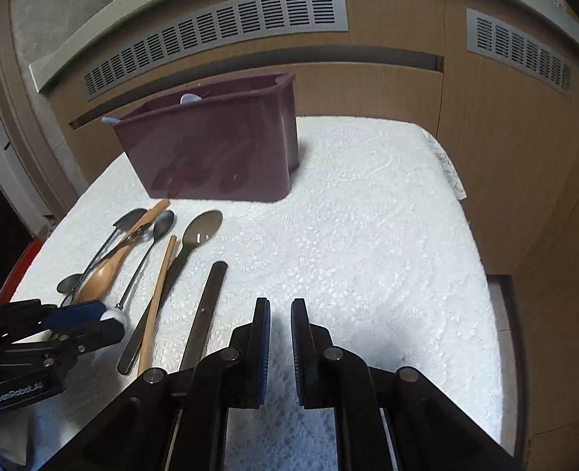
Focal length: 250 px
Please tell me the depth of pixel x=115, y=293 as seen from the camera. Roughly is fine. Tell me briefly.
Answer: Close to 0.17 metres.
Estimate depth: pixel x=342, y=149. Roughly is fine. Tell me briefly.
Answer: 0.29 metres.
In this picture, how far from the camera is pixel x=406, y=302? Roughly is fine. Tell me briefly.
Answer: Roughly 0.14 metres from the viewpoint.
